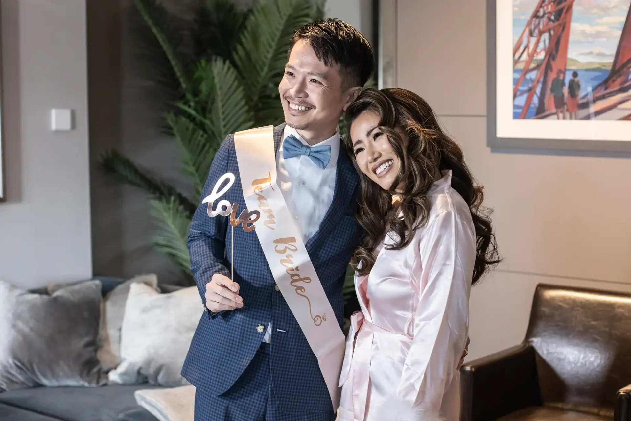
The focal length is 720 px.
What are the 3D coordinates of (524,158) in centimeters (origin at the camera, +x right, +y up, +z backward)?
(93, 23, -321)

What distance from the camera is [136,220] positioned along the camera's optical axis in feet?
12.9

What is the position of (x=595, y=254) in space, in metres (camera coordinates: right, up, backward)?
(1.19, -0.19, -3.05)

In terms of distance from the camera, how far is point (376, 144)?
5.45ft

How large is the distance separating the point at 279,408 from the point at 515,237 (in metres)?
1.92

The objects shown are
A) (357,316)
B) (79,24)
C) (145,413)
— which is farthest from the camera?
(79,24)

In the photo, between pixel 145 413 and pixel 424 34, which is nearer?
pixel 145 413

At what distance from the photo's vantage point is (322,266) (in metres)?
1.71

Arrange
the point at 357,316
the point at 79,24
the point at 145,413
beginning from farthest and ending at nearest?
the point at 79,24 → the point at 145,413 → the point at 357,316

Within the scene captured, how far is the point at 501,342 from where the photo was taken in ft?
11.0

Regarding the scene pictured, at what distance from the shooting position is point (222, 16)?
375 cm

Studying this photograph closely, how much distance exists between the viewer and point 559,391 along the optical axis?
2699mm

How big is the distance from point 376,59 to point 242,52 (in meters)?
0.70

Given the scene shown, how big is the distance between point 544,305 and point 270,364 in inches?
60.3

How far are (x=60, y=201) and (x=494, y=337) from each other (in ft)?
6.95

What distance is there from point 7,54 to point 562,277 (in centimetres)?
260

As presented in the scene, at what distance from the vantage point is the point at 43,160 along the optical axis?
10.6 feet

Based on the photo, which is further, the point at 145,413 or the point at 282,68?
the point at 282,68

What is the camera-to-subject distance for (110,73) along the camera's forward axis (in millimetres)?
3758

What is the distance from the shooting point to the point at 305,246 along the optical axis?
169 cm

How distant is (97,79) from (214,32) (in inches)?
25.8

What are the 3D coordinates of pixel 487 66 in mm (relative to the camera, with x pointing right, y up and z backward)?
(780, 651, -3248)
